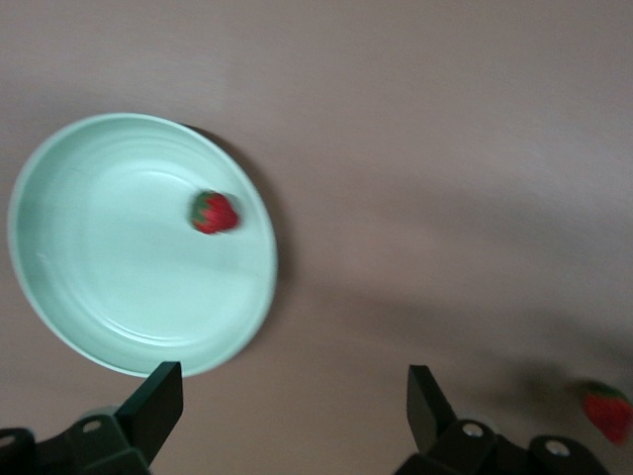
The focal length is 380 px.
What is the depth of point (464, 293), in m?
0.294
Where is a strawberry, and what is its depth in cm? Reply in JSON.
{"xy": [215, 212], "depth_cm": 26.0}
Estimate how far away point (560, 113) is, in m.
0.260
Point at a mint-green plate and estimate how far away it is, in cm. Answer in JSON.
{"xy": [68, 297], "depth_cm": 30.4}
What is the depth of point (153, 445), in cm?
12.6
